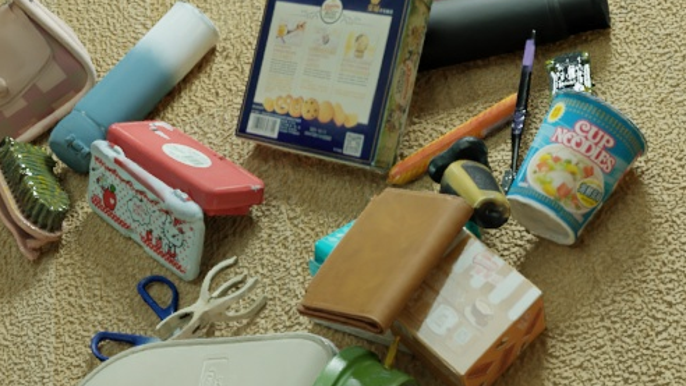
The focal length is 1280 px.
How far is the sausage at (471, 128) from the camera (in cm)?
122.5
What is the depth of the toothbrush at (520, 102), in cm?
120.2
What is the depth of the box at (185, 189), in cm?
129.0
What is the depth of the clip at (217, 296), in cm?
117.7
